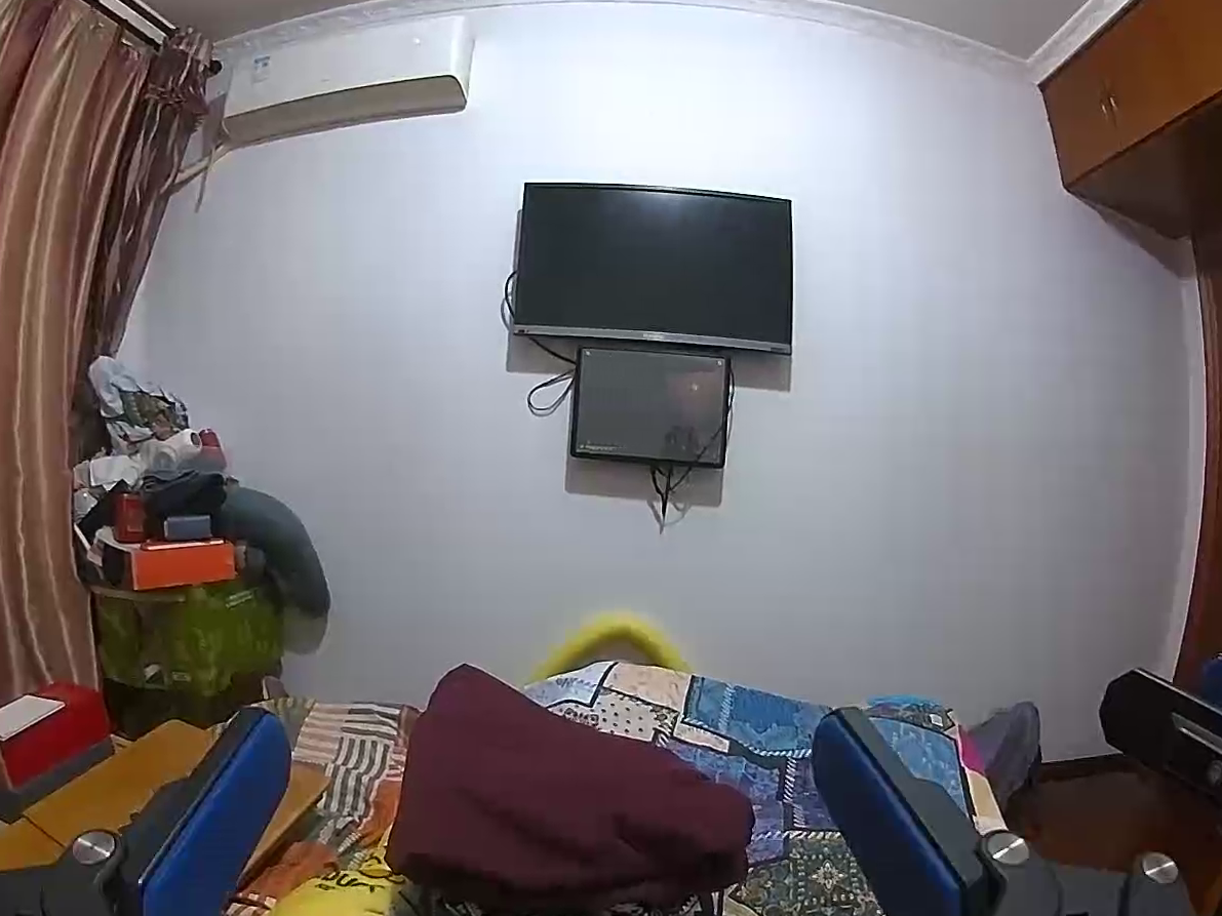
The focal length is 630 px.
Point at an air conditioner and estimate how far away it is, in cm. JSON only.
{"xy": [345, 80], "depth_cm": 143.9}
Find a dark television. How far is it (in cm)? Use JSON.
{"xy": [653, 267], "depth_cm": 150.5}
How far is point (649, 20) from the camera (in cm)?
143.2
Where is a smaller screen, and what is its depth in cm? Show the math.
Position in the image: (649, 408)
Opposite edges: (570, 407), (728, 418)
Span in the image = √((728 − 570)² + (418 − 407)²) = 158 px
True span ≈ 40.3 cm
Depth = focal length × true span ÷ span in the image = 630 × 40.3 ÷ 158 = 160.7 cm
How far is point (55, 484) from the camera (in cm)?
127.4
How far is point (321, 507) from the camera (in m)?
1.764
